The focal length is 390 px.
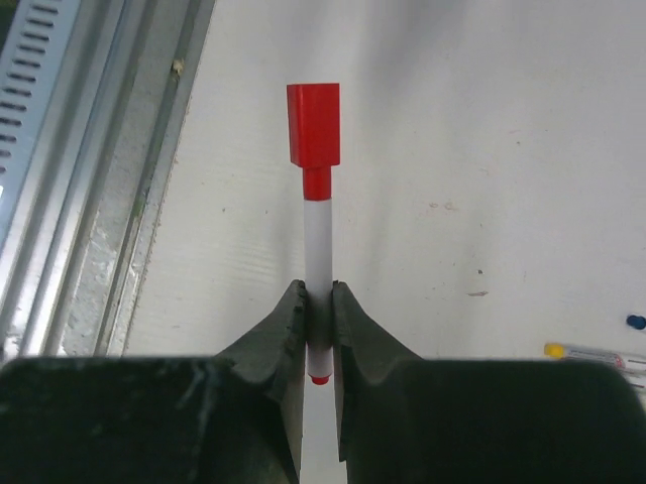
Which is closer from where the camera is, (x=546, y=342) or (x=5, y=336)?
(x=5, y=336)

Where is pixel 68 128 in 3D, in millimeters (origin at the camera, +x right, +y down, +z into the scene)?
(-176, -80, 266)

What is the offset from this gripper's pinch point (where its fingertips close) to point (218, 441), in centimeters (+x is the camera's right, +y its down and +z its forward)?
(-0.9, 0.2, -11.0)

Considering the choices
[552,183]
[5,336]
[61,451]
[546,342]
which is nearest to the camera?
[61,451]

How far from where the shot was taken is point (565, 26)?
0.334 metres

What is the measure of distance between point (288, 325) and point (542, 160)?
0.964 feet

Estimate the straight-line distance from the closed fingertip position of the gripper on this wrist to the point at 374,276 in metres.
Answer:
0.135

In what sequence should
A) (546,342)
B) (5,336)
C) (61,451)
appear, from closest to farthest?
(61,451)
(5,336)
(546,342)

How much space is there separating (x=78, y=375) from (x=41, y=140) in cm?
29.5

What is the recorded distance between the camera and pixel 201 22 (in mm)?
290

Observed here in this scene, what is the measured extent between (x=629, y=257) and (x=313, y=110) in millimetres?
321

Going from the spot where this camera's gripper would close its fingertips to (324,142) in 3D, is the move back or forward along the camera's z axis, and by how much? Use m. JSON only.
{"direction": "back", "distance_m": 0.035}

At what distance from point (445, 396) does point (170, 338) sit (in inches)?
9.89

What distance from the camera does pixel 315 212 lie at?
12.3 cm

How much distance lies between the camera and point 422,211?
0.291 m

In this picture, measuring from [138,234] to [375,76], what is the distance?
8.24 inches

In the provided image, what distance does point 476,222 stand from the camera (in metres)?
0.296

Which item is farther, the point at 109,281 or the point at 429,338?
the point at 429,338

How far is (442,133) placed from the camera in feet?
0.994

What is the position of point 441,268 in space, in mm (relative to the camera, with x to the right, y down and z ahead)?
(85, 17, 287)

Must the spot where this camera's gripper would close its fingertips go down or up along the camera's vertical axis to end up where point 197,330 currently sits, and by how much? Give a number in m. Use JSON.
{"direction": "down", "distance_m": 0.038}

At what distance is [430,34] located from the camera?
31.4cm

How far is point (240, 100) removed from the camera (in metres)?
0.284

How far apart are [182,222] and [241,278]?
0.056 m

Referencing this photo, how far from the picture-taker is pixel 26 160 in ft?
0.848

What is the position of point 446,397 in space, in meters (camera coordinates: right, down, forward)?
(0.010, 0.013, 0.033)

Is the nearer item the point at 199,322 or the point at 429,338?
the point at 199,322
